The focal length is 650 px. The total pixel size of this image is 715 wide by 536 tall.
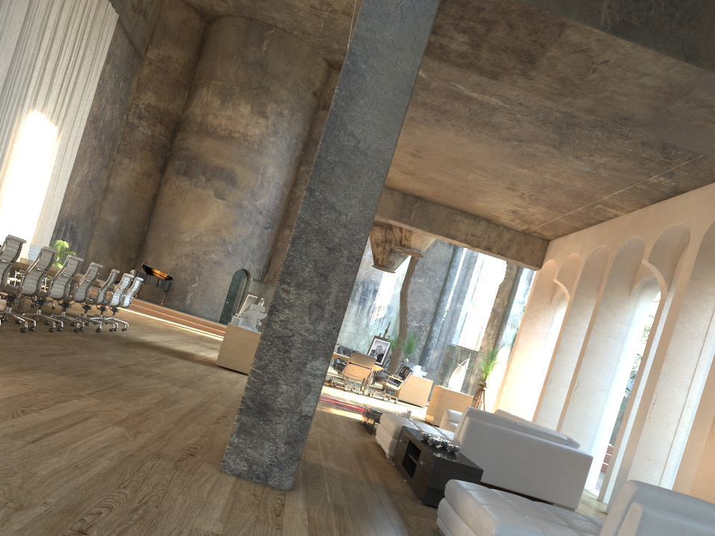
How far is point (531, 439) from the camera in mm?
6320

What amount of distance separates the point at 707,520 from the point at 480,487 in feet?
3.98

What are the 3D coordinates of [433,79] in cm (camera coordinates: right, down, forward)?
(79, -193, 710)

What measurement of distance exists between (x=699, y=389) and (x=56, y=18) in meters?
17.3

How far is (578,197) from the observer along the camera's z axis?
30.5 feet

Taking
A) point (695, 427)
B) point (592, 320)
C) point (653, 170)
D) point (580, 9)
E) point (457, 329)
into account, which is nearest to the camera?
point (580, 9)

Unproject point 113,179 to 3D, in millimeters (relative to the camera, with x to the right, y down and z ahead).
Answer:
(-9093, -3258, 25079)

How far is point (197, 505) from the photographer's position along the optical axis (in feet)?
9.90

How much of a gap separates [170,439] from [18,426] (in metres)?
1.01

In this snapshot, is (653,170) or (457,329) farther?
(457,329)

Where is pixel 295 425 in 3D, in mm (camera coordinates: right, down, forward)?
(-377, 948, 3851)

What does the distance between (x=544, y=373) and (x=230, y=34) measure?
18.3 m

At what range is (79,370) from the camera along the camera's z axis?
236 inches

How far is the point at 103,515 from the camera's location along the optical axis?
2529 mm

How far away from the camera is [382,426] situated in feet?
22.5

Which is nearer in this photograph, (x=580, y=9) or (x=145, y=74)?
(x=580, y=9)

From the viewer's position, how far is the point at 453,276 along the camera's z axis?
28386 millimetres

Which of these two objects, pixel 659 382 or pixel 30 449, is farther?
pixel 659 382

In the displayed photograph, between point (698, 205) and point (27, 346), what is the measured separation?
7.39 metres

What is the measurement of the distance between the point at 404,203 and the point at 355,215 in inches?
315

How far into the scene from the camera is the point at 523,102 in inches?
274

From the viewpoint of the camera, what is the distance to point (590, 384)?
354 inches

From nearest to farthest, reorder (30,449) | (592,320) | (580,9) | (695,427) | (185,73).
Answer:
(30,449)
(580,9)
(695,427)
(592,320)
(185,73)
